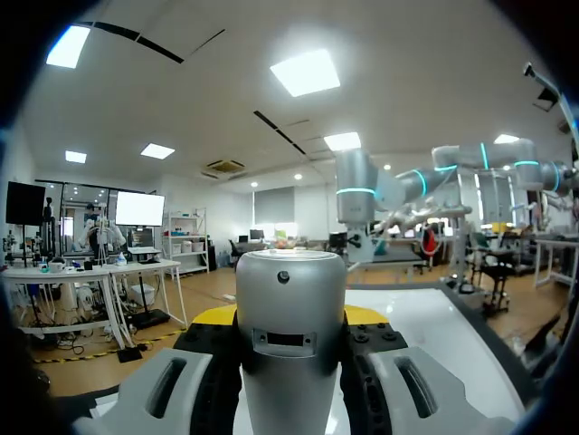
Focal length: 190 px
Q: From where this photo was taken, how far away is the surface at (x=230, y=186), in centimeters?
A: About 529.5 centimeters.
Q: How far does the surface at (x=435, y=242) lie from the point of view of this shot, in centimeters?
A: About 344.4 centimeters.
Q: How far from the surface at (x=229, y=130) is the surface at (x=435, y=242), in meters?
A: About 4.681 meters.
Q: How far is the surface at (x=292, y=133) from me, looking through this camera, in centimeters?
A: About 293.7 centimeters.
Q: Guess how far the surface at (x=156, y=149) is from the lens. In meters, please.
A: About 2.680 meters.
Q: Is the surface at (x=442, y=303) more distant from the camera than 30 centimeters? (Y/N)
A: Y.
